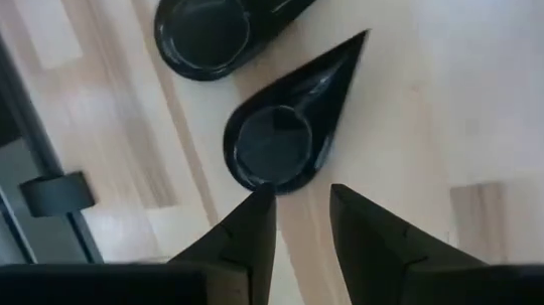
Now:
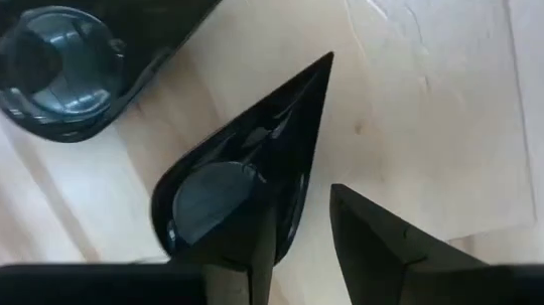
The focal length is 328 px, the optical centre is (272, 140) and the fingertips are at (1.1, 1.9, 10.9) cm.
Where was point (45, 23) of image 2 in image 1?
out of view
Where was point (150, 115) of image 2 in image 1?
[261, 67]
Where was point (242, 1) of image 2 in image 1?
out of view
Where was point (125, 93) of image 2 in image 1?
[246, 51]
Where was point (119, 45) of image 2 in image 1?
[247, 16]
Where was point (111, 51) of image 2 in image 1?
[242, 20]
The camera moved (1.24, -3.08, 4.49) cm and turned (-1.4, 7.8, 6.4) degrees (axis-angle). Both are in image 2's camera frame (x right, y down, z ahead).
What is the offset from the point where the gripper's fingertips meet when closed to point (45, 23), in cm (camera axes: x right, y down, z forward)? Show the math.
Match in image 1: out of view, so can't triangulate
Depth ≈ 8.9 cm
Right of the camera = (x - centre x) * depth / focal length = (45 - 272) * 8.9 / 328 = -6.2 cm
Down from the camera = (y - centre y) * depth / focal length = (23 - 140) * 8.9 / 328 = -3.2 cm
From the fingertips = (right, down, depth) - fingertips = (-6.2, -3.2, 8.9) - (1.1, 1.9, 10.9) = (-7.3, -5.1, -2.0) cm
Between the fingers? no
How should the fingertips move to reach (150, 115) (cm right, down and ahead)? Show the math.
Match in image 1: (261, 67)
Lens distortion: small
Without the rotation = (261, 67) rotated by (1.4, -7.8, -6.4) degrees = (207, 62)
Shift in x = 207 - 150 = 57 px
Pixels from centre = 207 - 272 = -65 px
Depth = (focal length * move right - pixels from centre * move ahead) / shift = (328 * 1.24 - (-65) * 4.49) / 57 = (406.72 - (-291.85)) / 57 = 698.57 / 57 = 12.3 cm
Right of the camera = (x - centre x) * depth / focal length = (150 - 272) * 12.3 / 328 = -4.6 cm
Down from the camera = (y - centre y) * depth / focal length = (115 - 140) * 12.3 / 328 = -0.9 cm
From the fingertips = (right, down, depth) - fingertips = (-4.6, -0.9, 12.3) - (1.1, 1.9, 10.9) = (-5.7, -2.8, 1.4) cm
Between the fingers? no
